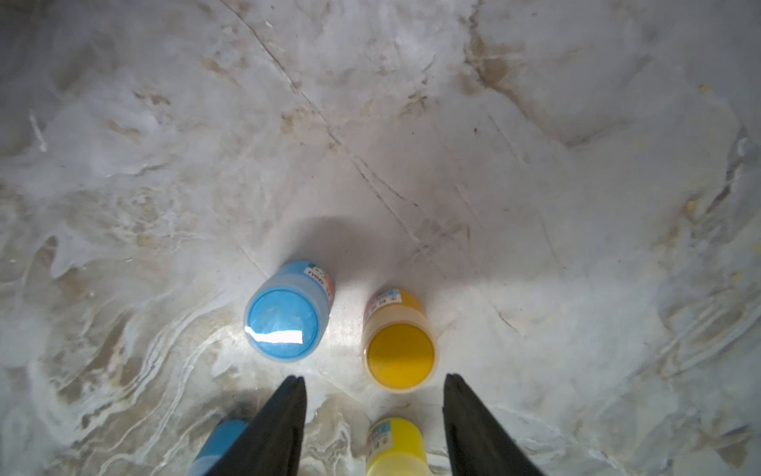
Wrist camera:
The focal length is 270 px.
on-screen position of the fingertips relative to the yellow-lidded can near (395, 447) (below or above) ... above
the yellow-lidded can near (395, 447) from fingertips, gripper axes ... 1.0 centimeters to the right, 6.7 centimeters down, 1.6 centimeters forward
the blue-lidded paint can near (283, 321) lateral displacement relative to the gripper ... 3.8 centimeters to the left
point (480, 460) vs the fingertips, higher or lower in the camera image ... lower
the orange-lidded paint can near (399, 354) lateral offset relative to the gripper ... 1.0 centimeters to the right
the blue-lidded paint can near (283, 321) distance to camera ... 11.0 centimeters
